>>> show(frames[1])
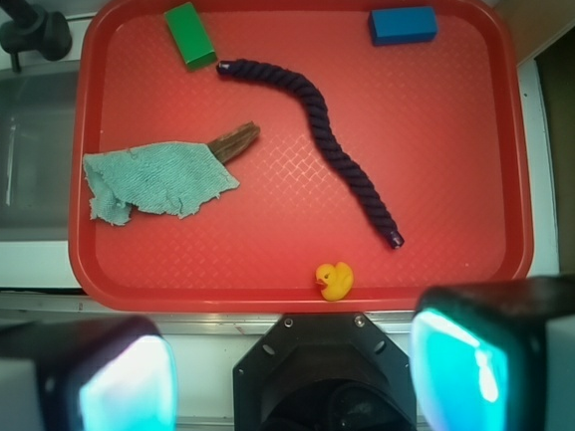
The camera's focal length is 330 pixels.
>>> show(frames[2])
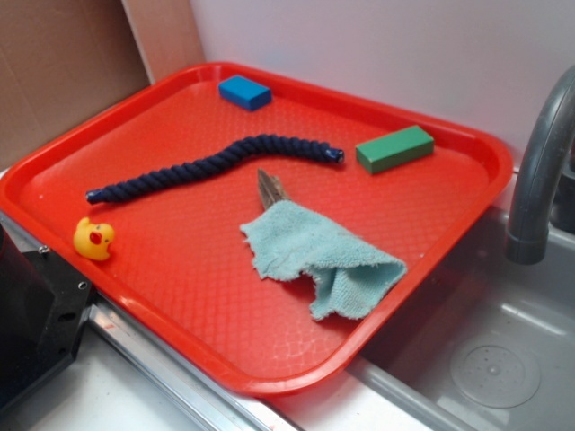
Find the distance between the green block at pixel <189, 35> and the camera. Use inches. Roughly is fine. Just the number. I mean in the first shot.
12

